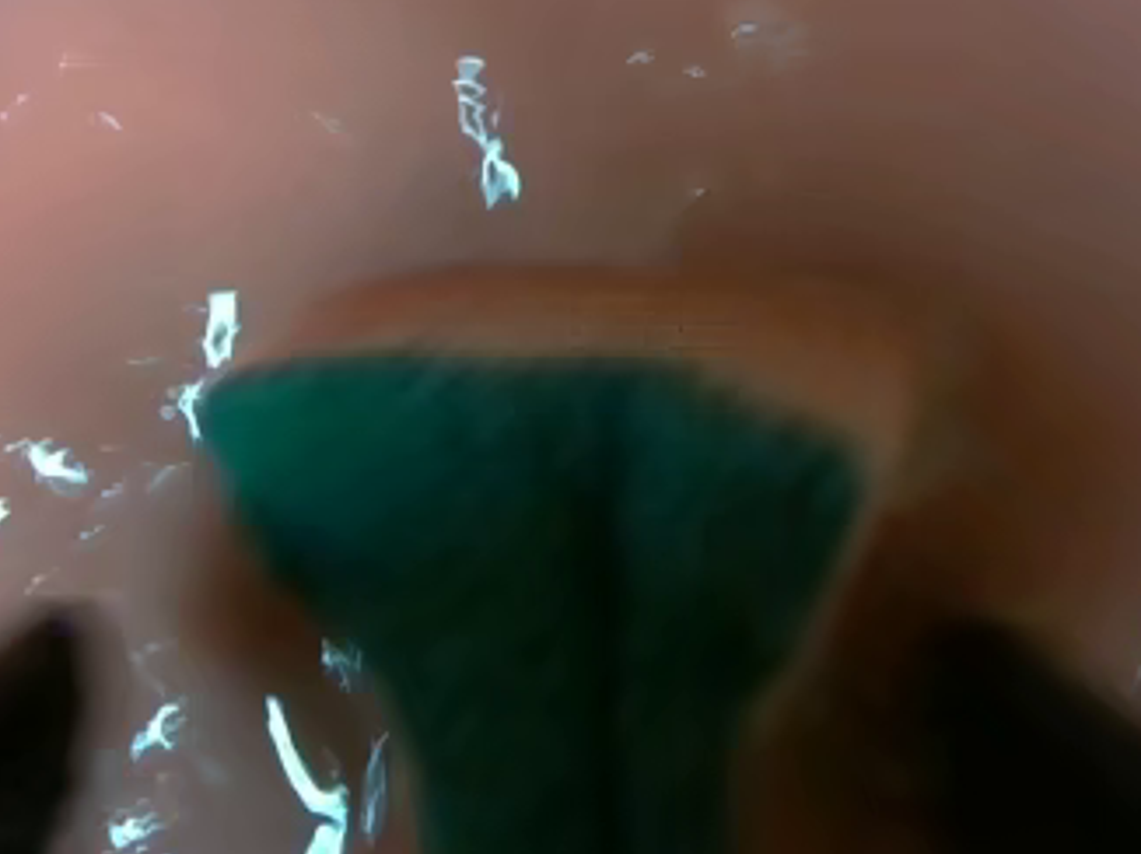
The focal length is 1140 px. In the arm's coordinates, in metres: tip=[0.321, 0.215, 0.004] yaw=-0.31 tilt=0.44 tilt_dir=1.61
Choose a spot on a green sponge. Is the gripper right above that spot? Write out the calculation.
Green sponge: pixel (551, 523)
Spot straight below the gripper: (505, 663)
Offset right in the image ≈ 0.005 m
Offset up in the image ≈ 0.015 m
Image right, in the arm's axes = (cos(yaw), sin(yaw)) = (cos(-0.31), sin(-0.31)) = (0.952, -0.305)
Image up, in the arm's axes = (-sin(yaw), cos(yaw)) = (0.305, 0.952)
Move = offset right × image right + offset up × image up = 0.005 × (0.952, -0.305) + 0.015 × (0.305, 0.952) = (0.009, 0.013) m
New position = tip + move = (0.321, 0.215) + (0.009, 0.013) = (0.330, 0.228) m
Distance to move = √(0.009² + 0.013²) = 0.016 m
Lined up (within 0.02 m)? 0.016 < 0.02, so yes
